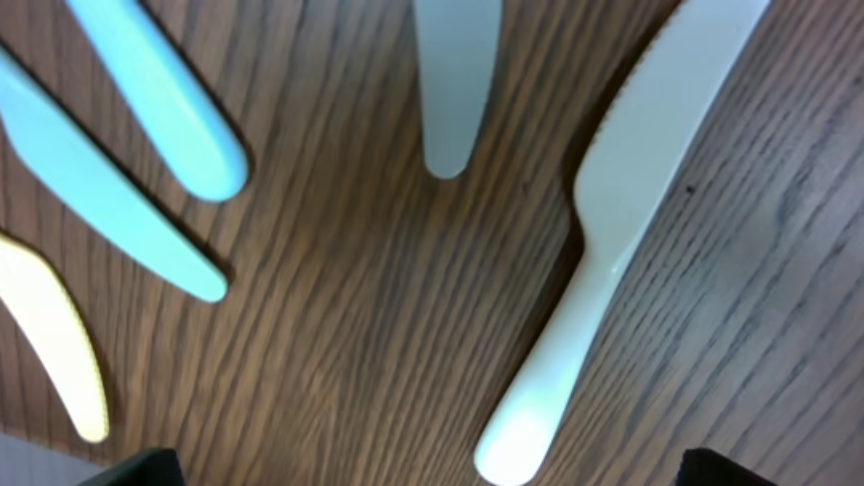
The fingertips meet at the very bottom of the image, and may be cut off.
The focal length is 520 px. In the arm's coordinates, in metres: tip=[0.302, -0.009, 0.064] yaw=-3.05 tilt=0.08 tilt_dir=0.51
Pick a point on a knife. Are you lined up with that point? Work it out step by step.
Knife: pixel (66, 161)
Spot straight below the gripper: (438, 294)
Gap right in the picture ≈ -0.110 m
Gap up in the picture ≈ 0.038 m
Picture right, in the arm's axes = (cos(yaw), sin(yaw)) = (cos(-3.05), sin(-3.05)) = (-0.996, -0.091)
Picture up, in the arm's axes = (-sin(yaw), cos(yaw)) = (0.091, -0.996)
Move = gap right · picture right + gap up · picture up = -0.110 · (-0.996, -0.091) + 0.038 · (0.091, -0.996) = (0.113, -0.028) m
Target = tip + move = (0.302, -0.009) + (0.113, -0.028) = (0.415, -0.037) m
Length of the move = √(0.113² + (-0.028)²) = 0.116 m
Lined up (within 0.02 m)? 0.116 ≥ 0.02, so no
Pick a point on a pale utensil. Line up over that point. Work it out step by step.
Pale utensil: pixel (20, 275)
Spot straight below the gripper: (438, 294)
Gap right in the picture ≈ -0.139 m
Gap up in the picture ≈ 0.001 m
Picture right, in the arm's axes = (cos(yaw), sin(yaw)) = (cos(-3.05), sin(-3.05)) = (-0.996, -0.091)
Picture up, in the arm's axes = (-sin(yaw), cos(yaw)) = (0.091, -0.996)
Move = gap right · picture right + gap up · picture up = -0.139 · (-0.996, -0.091) + 0.001 · (0.091, -0.996) = (0.139, 0.012) m
Target = tip + move = (0.302, -0.009) + (0.139, 0.012) = (0.441, 0.003) m
Length of the move = √(0.139² + 0.012²) = 0.140 m
Lined up already (within 0.02 m)? 0.140 ≥ 0.02, so no
